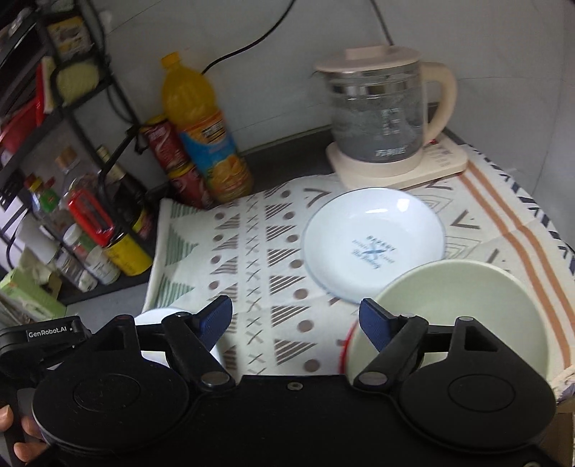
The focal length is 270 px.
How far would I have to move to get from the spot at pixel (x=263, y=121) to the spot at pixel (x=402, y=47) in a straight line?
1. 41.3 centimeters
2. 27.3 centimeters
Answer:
2.
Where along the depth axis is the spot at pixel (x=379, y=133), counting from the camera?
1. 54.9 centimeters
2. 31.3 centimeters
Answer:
2.
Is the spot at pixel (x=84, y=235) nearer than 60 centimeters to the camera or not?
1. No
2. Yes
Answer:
2.
